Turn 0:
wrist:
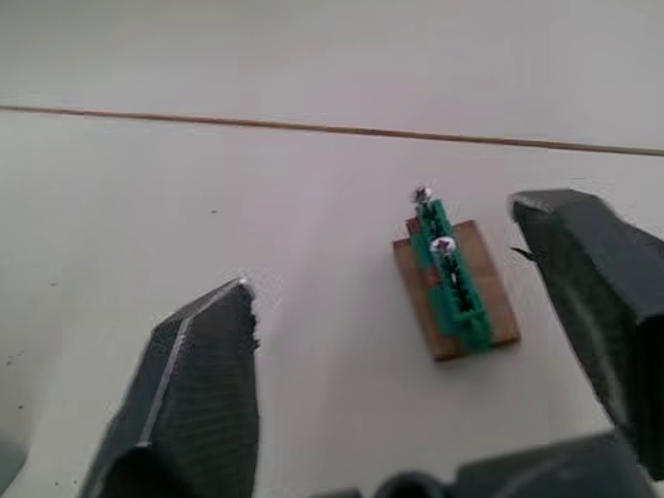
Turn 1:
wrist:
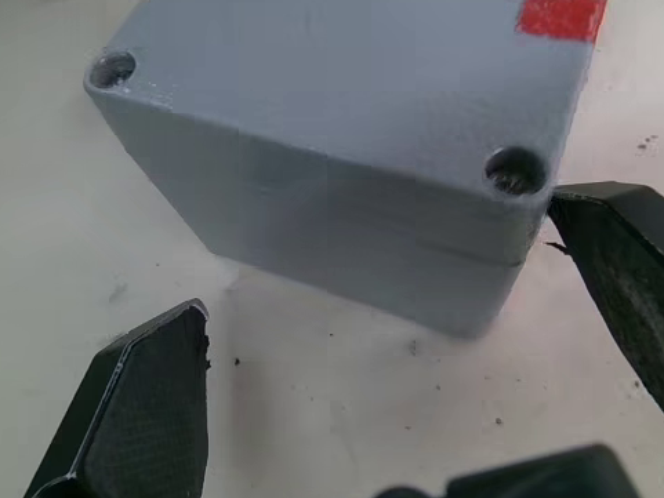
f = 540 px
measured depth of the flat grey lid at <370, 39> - 84 millimetres.
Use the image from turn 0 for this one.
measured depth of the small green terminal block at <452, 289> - 141 millimetres.
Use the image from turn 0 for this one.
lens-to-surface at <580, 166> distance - 178 millimetres.
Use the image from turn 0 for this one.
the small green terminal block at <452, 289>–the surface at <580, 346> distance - 62 millimetres.
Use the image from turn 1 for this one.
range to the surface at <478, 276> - 88 millimetres.
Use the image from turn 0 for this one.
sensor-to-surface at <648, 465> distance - 69 millimetres.
